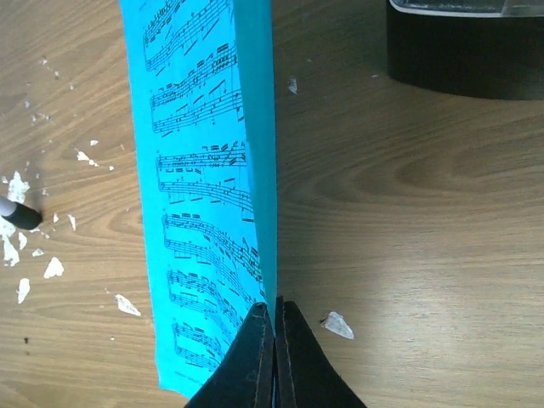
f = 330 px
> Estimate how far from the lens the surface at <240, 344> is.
Approx. 6.7 cm.
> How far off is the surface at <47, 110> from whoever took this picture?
Approx. 27.7 cm.
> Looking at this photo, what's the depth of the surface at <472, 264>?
Approx. 15.0 cm.
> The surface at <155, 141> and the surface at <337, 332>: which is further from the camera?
The surface at <155, 141>.
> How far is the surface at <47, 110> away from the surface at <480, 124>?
Approx. 31.4 cm.
